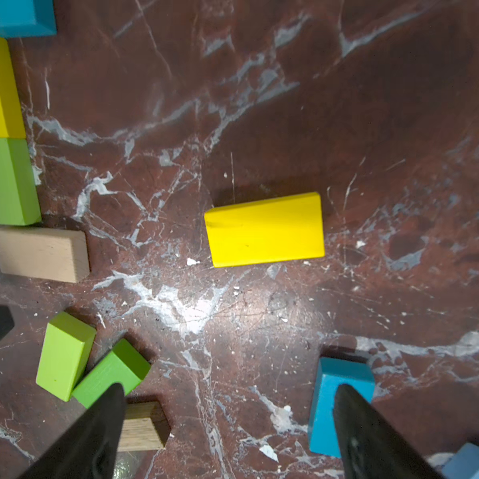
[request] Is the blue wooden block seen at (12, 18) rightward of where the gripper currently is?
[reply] No.
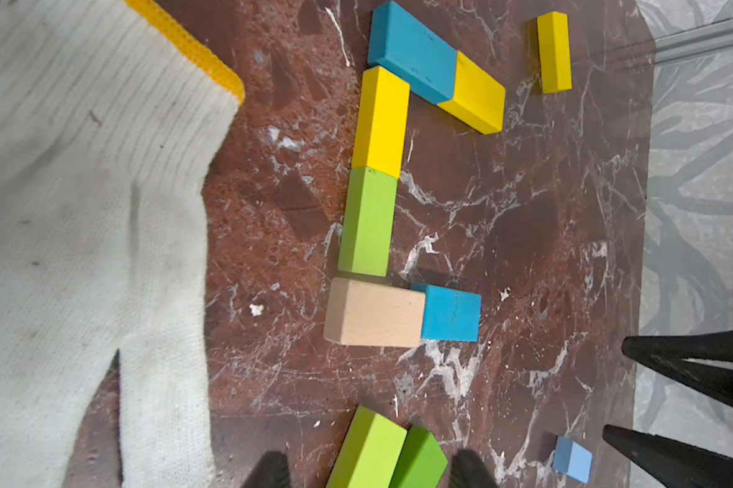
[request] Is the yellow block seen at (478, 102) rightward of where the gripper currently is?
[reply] Yes.
